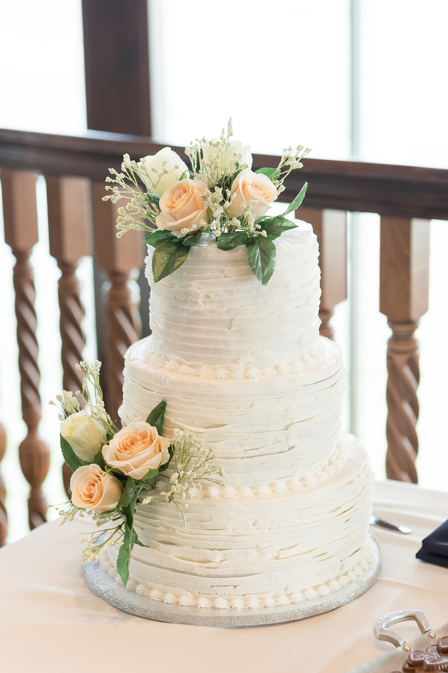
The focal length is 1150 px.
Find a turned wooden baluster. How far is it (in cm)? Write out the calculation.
Pixel: (69, 256)
Edges: (66, 490), (69, 178)
Span in pixels = √((69 − 66)² + (490 − 178)²) = 312 px
True span ≈ 53.0 cm
Distance from the camera = focal length × true span / span in pixels = 1150 × 53.0 / 312 = 195.4 cm
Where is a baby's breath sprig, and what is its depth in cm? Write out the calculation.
Pixel: (188, 470)
Edges: (183, 524), (202, 435)
Span in pixels = √((202 − 183)² + (524 − 435)²) = 91 px
True span ≈ 9.5 cm
Distance from the camera = focal length × true span / span in pixels = 1150 × 9.5 / 91 = 120.1 cm
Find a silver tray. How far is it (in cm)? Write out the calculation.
Pixel: (226, 616)
Edges: (94, 594), (373, 583)
Span in pixels = √((373 − 94)² + (594 − 583)²) = 279 px
True span ≈ 29.7 cm
Distance from the camera = focal length × true span / span in pixels = 1150 × 29.7 / 279 = 122.4 cm
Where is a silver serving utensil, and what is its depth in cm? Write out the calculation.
Pixel: (389, 525)
Edges: (370, 519), (411, 532)
Span in pixels = √((411 − 370)² + (532 − 519)²) = 43 px
True span ≈ 5.2 cm
Distance from the camera = focal length × true span / span in pixels = 1150 × 5.2 / 43 = 139.1 cm
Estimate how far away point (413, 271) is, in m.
1.673
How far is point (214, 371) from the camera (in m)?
1.233
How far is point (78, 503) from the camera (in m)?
1.209
